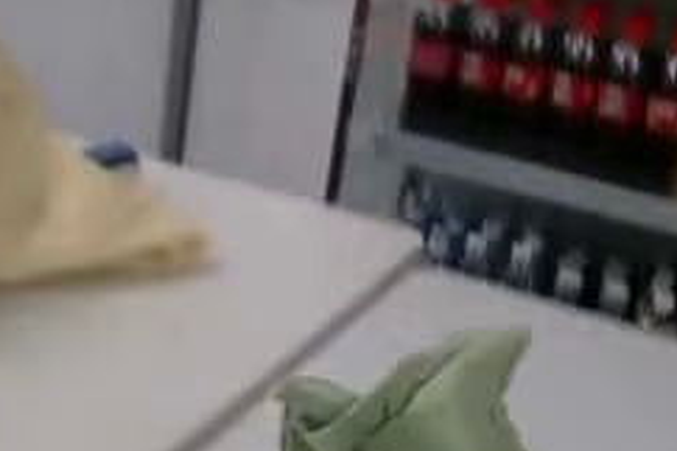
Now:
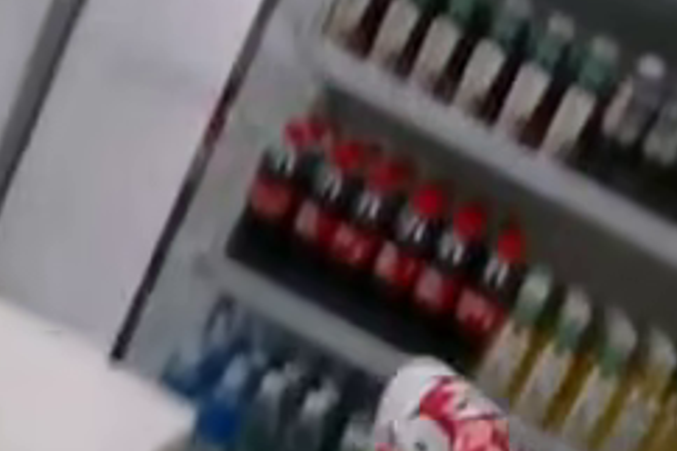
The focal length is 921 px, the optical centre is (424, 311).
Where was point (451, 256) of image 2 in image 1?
[628, 68]
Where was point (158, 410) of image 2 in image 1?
[387, 232]
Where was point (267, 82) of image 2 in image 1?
out of view
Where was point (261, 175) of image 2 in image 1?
[417, 38]
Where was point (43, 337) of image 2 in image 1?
[263, 193]
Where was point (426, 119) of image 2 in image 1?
out of view
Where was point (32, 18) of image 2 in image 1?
out of view
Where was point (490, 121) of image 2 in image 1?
out of view
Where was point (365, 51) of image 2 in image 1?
out of view
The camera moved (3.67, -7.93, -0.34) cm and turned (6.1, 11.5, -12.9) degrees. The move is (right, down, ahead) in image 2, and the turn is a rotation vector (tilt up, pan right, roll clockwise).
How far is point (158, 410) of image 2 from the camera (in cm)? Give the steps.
Match in image 1: (387, 232)
Lens distortion: small
Without the rotation = (387, 232) rotated by (-6.1, -11.5, 12.9) degrees = (208, 301)
Shift in y = 301 - 410 = -109 px
Pixels from centre = 301 - 311 = -10 px
Depth = (focal length * move down - pixels from centre * move ahead) / shift = (921 * (-7.93) - (-10) * (-0.34)) / (-109) = (-7303.53 - 3.4) / (-109) = -7306.93 / (-109) = 67.0 cm
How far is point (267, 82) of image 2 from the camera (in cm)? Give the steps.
Match in image 1: out of view, so can't triangulate
Estimated depth ≈ 135.5 cm
